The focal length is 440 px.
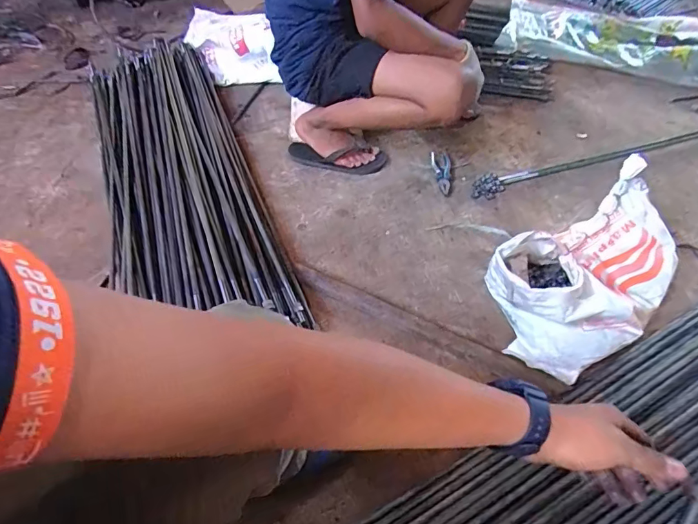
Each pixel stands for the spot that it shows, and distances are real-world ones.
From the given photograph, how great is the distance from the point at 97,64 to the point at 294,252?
1227 mm

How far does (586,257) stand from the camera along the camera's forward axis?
0.930m

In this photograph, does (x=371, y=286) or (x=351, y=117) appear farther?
(x=351, y=117)

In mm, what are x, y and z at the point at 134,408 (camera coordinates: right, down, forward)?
(-106, 72, 217)

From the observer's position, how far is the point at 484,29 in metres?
1.733

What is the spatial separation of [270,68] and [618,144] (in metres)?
1.136

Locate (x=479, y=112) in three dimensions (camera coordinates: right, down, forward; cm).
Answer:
(42.4, -48.4, 142.6)

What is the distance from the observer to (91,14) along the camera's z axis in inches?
72.51

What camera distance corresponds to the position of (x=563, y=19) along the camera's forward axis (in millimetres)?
1748

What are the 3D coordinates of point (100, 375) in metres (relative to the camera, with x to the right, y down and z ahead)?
(-0.117, 0.054, 0.207)

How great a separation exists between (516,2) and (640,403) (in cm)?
181.3

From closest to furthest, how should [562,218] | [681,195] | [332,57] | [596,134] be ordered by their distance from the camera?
[332,57] → [562,218] → [681,195] → [596,134]

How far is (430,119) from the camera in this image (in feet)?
3.225

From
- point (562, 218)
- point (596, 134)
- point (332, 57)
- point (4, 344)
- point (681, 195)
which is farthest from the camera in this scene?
point (596, 134)

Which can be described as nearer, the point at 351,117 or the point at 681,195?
the point at 351,117

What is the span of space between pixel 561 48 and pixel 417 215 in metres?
1.093

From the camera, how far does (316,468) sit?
712 millimetres

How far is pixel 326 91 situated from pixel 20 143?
3.045ft

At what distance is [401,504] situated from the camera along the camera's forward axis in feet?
2.219

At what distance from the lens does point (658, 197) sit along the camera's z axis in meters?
1.241

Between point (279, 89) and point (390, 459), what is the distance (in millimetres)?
1164

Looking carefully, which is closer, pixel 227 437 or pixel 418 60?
pixel 227 437

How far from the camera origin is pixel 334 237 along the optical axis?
3.457 feet
